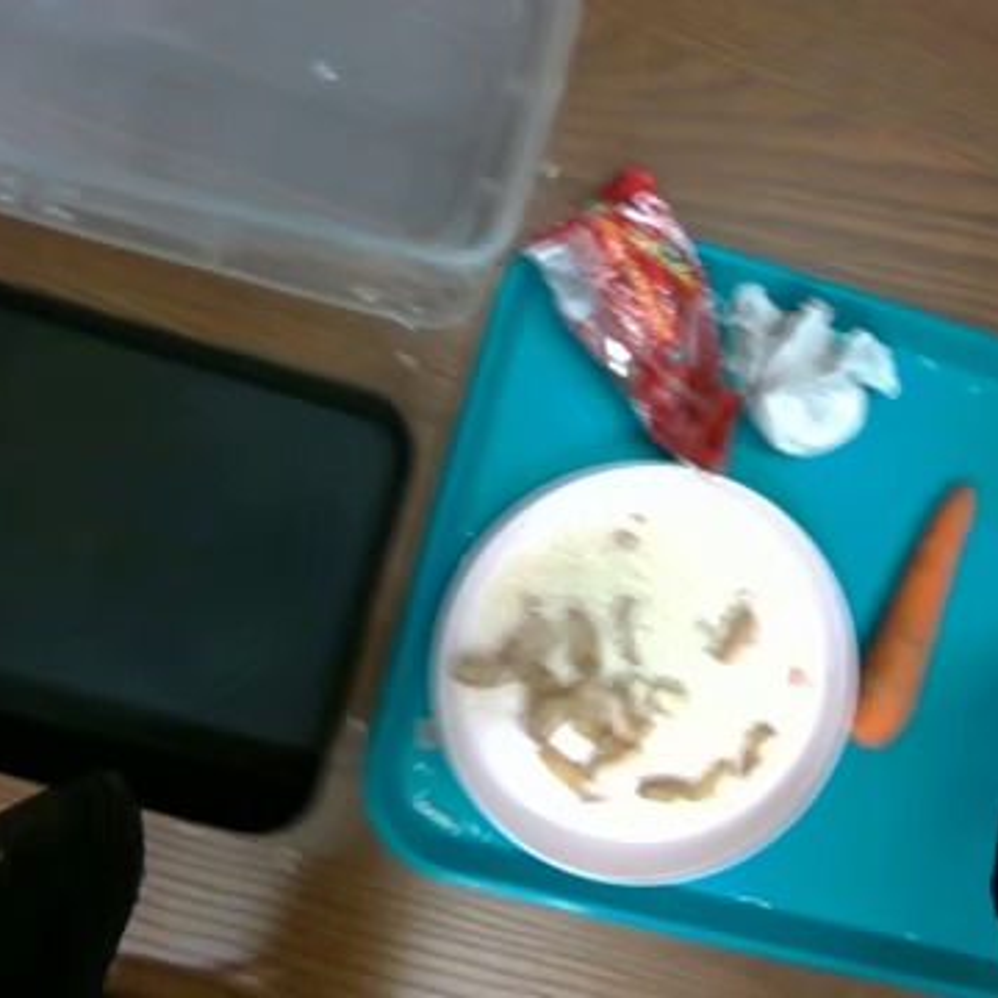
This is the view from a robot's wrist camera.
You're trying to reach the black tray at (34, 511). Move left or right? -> left
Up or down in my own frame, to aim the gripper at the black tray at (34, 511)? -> down
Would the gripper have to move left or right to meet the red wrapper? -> right
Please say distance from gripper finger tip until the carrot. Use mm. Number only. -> 345
